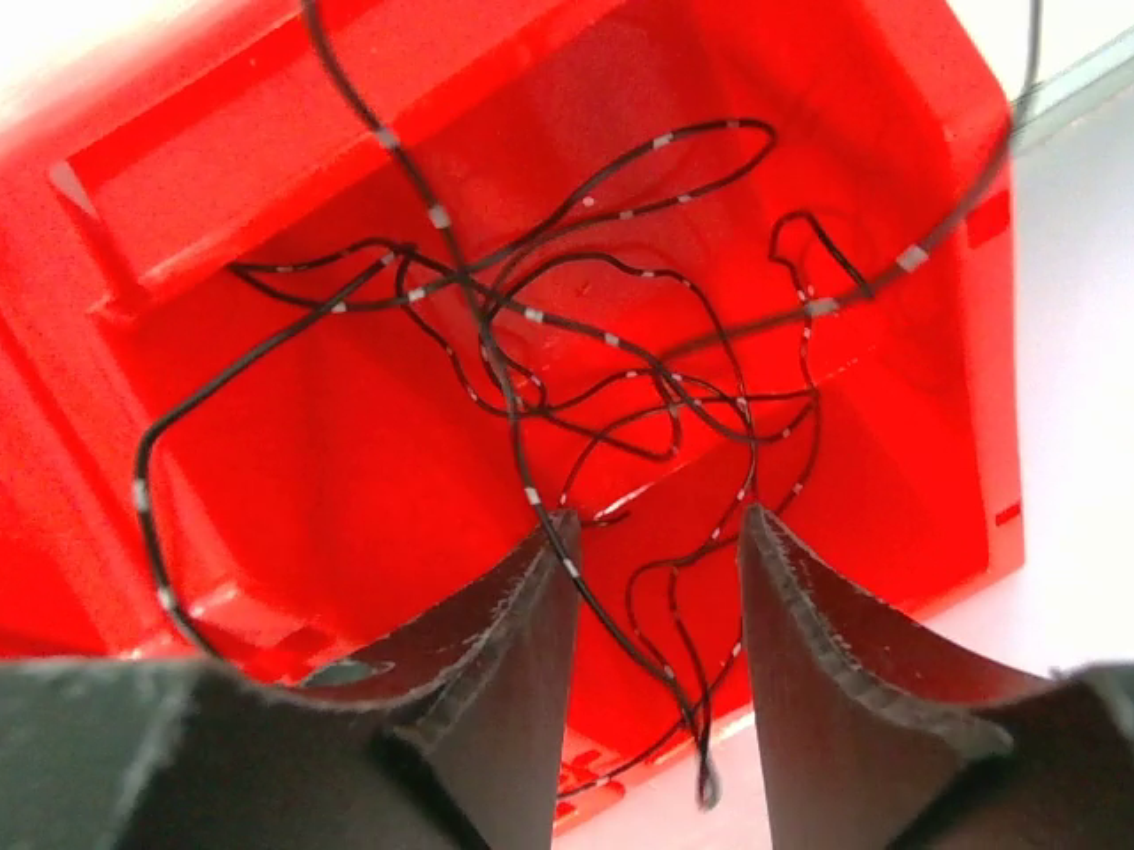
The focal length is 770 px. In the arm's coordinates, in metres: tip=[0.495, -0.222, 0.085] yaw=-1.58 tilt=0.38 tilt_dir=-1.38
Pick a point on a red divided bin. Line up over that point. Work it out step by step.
Red divided bin: at (195, 160)
Where the gripper would land: (575, 350)
Error right in the picture ~ -0.054 m
Error up in the picture ~ 0.075 m
Picture right, in the arm's axes = (cos(yaw), sin(yaw)) = (cos(-1.58), sin(-1.58)) = (-0.009, -1.000)
Picture up, in the arm's axes = (-sin(yaw), cos(yaw)) = (1.000, -0.009)
Move = error right * picture right + error up * picture up = -0.054 * (-0.009, -1.000) + 0.075 * (1.000, -0.009) = (0.075, 0.053) m
New position = tip + move = (0.495, -0.222) + (0.075, 0.053) = (0.570, -0.169) m
Distance to move = sqrt(0.075**2 + 0.053**2) = 0.092 m
Lined up already (within 0.02 m)? 0.092 >= 0.02, so no
